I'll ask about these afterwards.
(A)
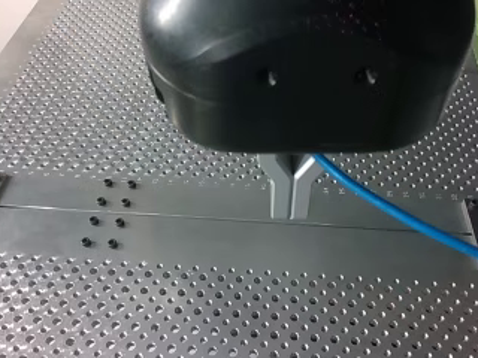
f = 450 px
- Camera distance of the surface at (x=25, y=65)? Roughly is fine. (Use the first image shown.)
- about 30 in
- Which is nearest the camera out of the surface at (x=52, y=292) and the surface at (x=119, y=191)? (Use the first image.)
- the surface at (x=52, y=292)
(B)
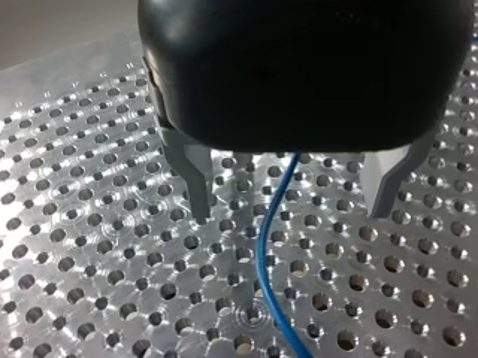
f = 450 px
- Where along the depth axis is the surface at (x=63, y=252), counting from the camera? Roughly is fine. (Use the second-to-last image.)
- about 20 in
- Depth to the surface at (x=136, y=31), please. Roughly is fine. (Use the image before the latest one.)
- about 32 in
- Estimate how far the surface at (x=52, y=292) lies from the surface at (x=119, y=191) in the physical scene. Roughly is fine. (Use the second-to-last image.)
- about 6 in
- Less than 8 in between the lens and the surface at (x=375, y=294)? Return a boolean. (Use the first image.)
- false
